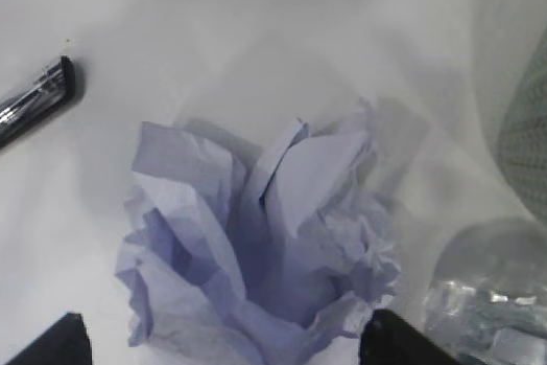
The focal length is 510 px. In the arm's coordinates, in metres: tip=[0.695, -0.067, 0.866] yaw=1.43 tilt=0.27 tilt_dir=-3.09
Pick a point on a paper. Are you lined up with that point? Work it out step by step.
Paper: at (286, 246)
Going straight down, the gripper lands at: (228, 257)
Gap right in the picture: about 0.019 m
Gap up in the picture: about 0.011 m
Picture right, in the arm's axes = (cos(yaw), sin(yaw)) = (cos(1.43), sin(1.43)) = (0.140, 0.990)
Picture up, in the arm's axes = (-sin(yaw), cos(yaw)) = (-0.990, 0.140)
Move = gap right * picture right + gap up * picture up = 0.019 * (0.140, 0.990) + 0.011 * (-0.990, 0.140) = (-0.008, 0.020) m
Target = tip + move = (0.695, -0.067) + (-0.008, 0.020) = (0.687, -0.047) m
Length of the move = sqrt((-0.008)^2 + 0.020^2) = 0.022 m
Lined up (within 0.02 m)? 0.022 >= 0.02, so no
